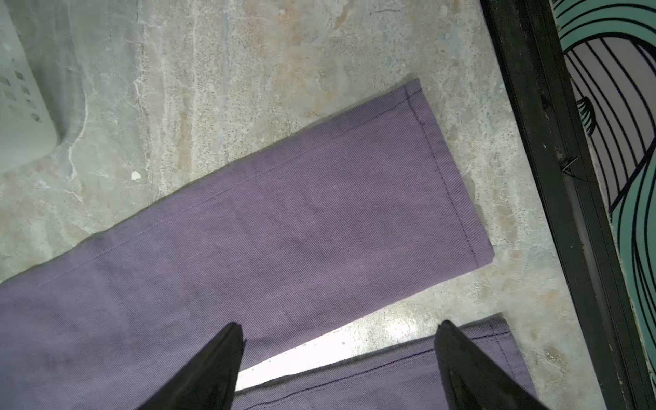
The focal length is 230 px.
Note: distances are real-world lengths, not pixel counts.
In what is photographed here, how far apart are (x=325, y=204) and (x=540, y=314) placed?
0.207m

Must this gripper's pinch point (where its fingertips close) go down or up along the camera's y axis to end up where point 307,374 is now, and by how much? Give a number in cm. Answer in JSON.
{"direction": "down", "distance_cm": 9.3}

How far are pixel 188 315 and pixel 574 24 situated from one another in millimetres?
426

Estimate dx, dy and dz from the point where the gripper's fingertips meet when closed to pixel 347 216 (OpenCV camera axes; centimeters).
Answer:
(1.4, -4.0, 9.9)

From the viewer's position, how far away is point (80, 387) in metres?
0.211

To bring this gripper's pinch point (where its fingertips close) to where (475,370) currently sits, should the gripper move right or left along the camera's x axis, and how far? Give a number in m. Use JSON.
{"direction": "right", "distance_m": 0.043}

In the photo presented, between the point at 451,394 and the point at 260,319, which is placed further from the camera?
the point at 260,319

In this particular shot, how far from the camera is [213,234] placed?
7.82 inches

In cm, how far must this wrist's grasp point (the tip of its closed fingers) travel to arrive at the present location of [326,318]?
11.6

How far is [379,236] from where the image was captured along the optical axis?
0.640 feet

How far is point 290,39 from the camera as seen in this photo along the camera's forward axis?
0.185m

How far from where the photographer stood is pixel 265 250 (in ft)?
0.651

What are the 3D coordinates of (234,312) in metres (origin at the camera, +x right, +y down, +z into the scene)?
(-0.086, 0.091, 0.204)

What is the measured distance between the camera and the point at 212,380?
7.3 cm

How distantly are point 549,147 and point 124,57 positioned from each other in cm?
36.4

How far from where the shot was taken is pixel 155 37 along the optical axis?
0.187 meters

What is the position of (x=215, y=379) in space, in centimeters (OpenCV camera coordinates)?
(-3.8, 5.4, 7.6)

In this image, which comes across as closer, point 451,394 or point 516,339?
point 451,394

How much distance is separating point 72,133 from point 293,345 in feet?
0.831

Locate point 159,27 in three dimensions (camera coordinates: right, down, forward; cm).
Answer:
(-14.0, -13.4, 18.7)

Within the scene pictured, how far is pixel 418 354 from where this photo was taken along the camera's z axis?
0.659ft

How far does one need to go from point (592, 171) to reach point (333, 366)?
28.3 cm

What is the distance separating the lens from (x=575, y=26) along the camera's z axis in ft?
0.682

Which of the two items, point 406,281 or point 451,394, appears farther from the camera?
point 406,281

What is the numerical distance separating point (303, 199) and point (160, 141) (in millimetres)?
130
